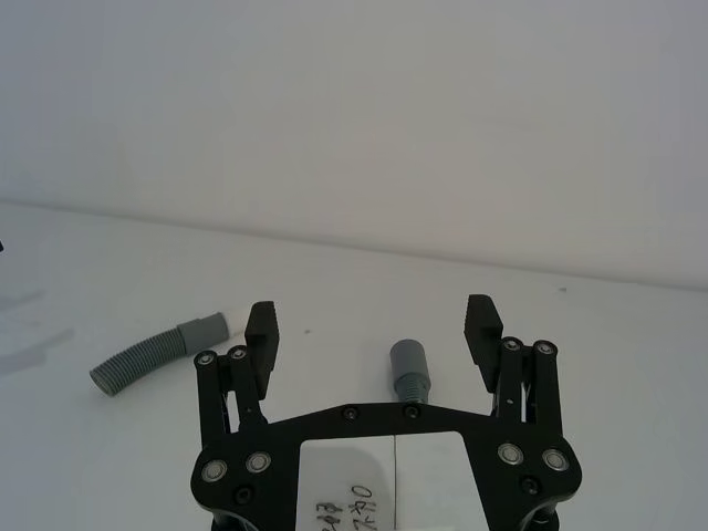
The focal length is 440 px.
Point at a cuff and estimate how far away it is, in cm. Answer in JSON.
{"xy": [408, 364], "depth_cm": 30.9}
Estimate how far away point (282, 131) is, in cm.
42.6
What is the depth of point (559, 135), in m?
0.38
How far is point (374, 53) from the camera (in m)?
0.37
